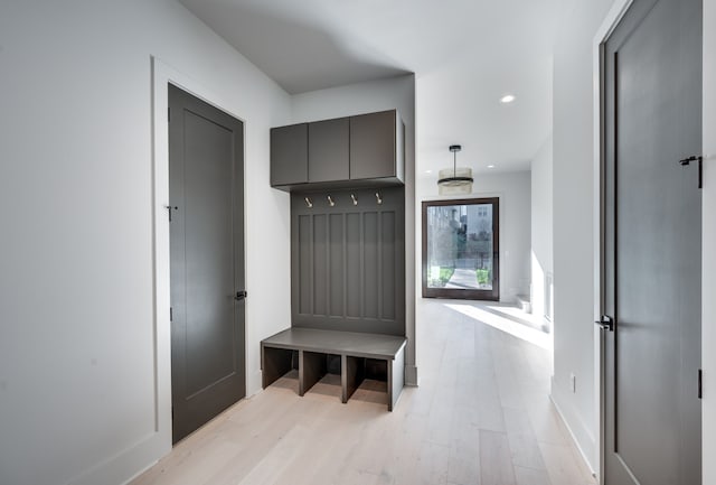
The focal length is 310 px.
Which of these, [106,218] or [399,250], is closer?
[106,218]

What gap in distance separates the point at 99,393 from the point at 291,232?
205cm

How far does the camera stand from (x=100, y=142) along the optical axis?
1.62 m

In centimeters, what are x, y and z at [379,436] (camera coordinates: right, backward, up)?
(15, -213, -132)

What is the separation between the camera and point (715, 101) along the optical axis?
2.89 ft

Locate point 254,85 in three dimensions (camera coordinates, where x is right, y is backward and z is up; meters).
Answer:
(-0.93, -2.81, 1.41)

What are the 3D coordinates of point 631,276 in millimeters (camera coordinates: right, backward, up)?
(1214, -1386, -149)

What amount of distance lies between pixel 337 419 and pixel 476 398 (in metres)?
1.19

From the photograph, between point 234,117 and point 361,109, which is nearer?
point 234,117

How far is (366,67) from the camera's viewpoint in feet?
9.34

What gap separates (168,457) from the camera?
1913 millimetres

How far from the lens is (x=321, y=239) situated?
3.26 m

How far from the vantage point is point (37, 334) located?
1378mm

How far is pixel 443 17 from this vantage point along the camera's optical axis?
2225 millimetres

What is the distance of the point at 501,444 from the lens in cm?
203

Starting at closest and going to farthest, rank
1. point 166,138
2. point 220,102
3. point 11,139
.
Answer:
point 11,139, point 166,138, point 220,102

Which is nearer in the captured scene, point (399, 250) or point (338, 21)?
point (338, 21)

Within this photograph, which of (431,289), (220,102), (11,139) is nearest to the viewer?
(11,139)

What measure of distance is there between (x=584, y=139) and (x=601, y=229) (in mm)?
612

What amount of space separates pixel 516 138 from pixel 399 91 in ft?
8.99

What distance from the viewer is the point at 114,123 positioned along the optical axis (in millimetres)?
1690

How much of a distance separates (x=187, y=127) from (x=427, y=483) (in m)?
2.65

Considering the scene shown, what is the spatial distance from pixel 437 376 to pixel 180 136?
3.02 metres
